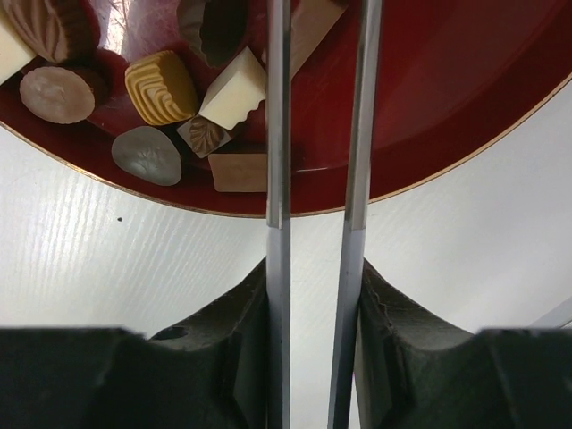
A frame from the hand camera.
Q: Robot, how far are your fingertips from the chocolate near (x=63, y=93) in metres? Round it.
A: approximately 0.13 metres
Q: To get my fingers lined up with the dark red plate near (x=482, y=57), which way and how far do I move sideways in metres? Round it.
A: right: 0.07 metres
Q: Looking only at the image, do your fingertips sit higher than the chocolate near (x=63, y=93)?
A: no
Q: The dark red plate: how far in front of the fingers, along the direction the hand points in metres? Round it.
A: approximately 0.07 metres
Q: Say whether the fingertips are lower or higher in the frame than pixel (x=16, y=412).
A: higher
